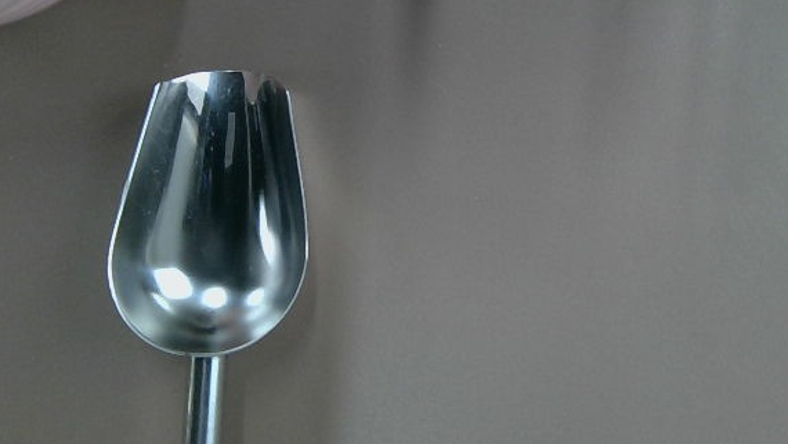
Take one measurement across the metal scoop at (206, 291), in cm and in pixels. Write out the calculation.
Real size ≈ 9.0 cm
Opposite edges: (108, 268), (286, 311)
Apparent size = sqrt((286 - 108)^2 + (311 - 268)^2) = 183 px
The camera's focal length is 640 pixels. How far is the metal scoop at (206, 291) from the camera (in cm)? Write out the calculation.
Distance = focal length * real size / apparent size = 640 * 9.0 / 183 = 31.5 cm
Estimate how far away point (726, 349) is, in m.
0.364
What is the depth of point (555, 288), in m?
0.361
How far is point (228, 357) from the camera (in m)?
0.358
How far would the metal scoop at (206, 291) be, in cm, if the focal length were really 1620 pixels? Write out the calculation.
Distance = focal length * real size / apparent size = 1620 * 9.0 / 183 = 79.7 cm
